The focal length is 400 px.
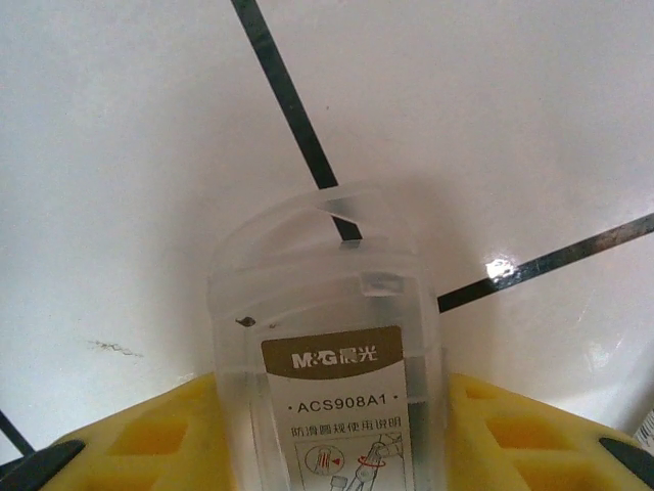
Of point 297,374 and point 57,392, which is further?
point 57,392

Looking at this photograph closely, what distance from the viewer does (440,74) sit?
72 millimetres

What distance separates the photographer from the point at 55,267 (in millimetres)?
86

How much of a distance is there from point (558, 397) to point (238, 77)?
9.9 centimetres

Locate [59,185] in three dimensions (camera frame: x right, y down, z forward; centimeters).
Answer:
(-5.4, -1.3, 8.0)

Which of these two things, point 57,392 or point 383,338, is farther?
point 57,392

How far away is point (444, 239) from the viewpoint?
82mm

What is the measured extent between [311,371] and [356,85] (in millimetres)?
53

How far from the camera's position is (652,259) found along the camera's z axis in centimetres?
8.3

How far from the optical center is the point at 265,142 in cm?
7.7

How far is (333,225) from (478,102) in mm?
35

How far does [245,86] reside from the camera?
0.074 meters

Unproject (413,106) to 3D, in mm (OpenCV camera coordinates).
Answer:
(16, -26, 74)

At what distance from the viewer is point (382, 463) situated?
80mm

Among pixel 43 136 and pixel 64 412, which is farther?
pixel 64 412

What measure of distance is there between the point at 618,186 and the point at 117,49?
9.8 cm

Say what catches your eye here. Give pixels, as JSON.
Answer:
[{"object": "clear plastic packet", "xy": [327, 338]}]

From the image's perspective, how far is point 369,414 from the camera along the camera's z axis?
78 millimetres
